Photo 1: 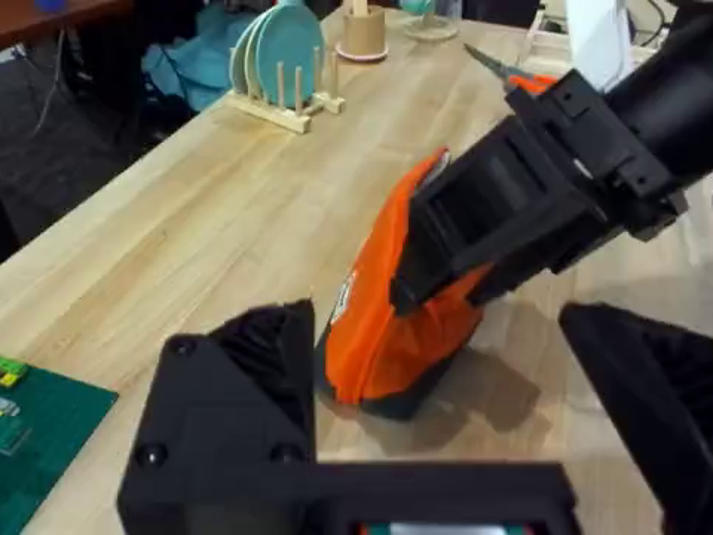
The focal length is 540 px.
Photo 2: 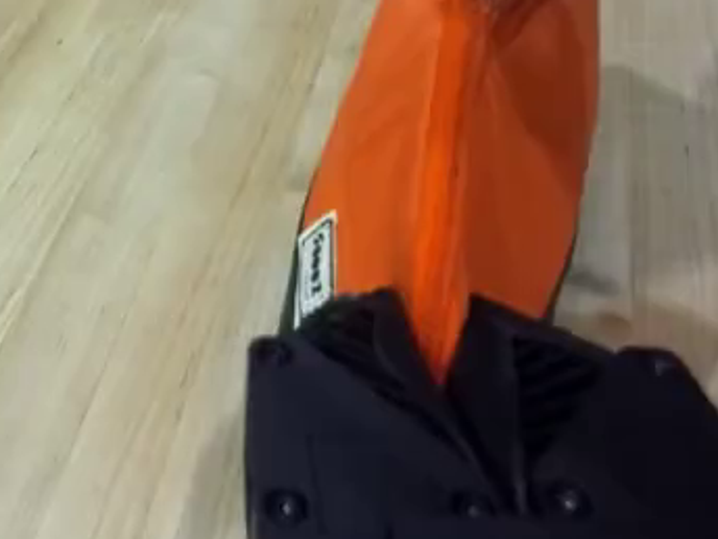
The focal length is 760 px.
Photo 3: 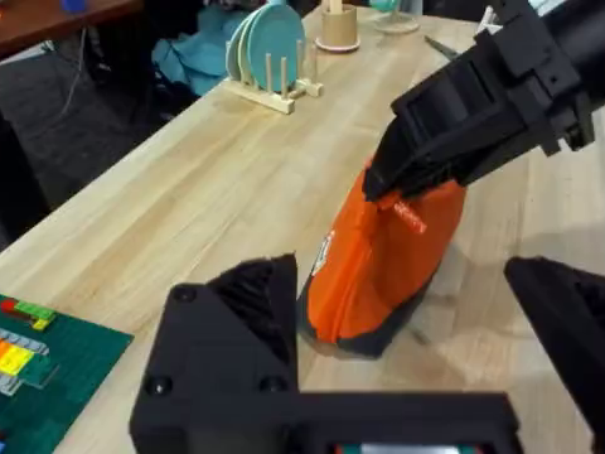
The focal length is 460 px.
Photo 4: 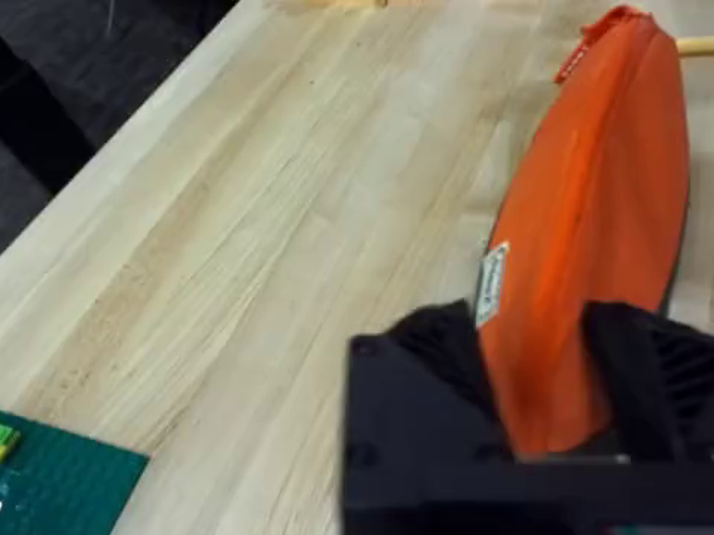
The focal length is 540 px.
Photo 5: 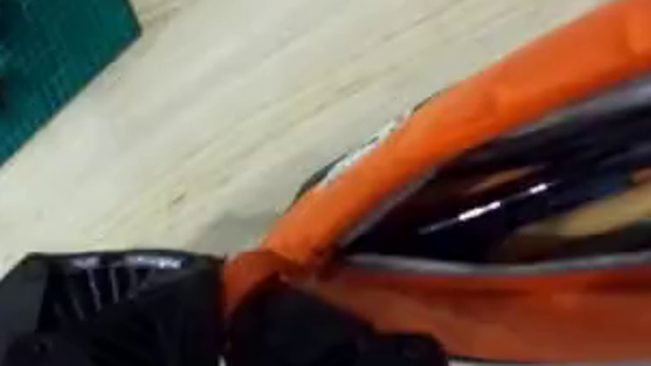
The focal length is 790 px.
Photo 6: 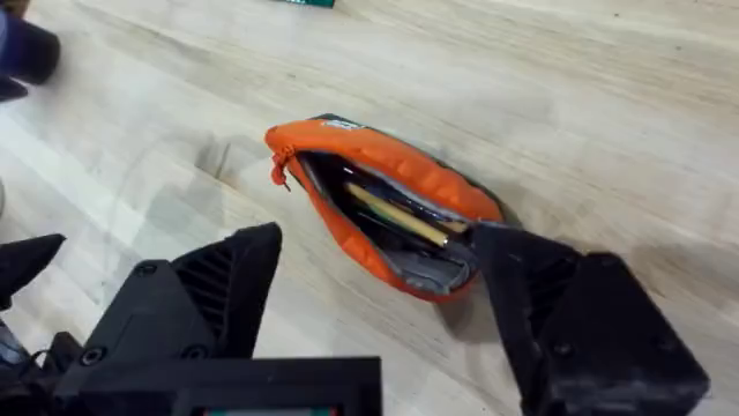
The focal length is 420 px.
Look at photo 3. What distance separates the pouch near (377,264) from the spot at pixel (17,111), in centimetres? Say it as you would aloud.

two hundred seventy centimetres

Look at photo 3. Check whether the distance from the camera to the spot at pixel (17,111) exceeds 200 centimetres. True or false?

true

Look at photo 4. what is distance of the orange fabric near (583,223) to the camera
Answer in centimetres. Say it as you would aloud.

nineteen centimetres

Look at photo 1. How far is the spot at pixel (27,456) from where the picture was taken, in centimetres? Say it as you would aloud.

thirty-one centimetres

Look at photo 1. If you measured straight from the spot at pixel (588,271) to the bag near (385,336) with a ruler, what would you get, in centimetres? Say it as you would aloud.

twenty-five centimetres

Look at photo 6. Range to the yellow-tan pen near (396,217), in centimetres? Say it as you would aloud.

thirty-four centimetres

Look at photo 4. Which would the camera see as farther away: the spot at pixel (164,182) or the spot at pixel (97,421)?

the spot at pixel (164,182)

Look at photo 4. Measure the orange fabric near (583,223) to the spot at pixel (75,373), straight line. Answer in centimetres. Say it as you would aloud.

twenty-seven centimetres

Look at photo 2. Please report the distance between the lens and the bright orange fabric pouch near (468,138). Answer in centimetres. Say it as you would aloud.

eighteen centimetres

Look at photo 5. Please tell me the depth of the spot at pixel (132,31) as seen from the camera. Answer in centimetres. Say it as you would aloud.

thirty-nine centimetres

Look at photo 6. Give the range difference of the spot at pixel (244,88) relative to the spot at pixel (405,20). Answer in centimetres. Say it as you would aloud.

eight centimetres

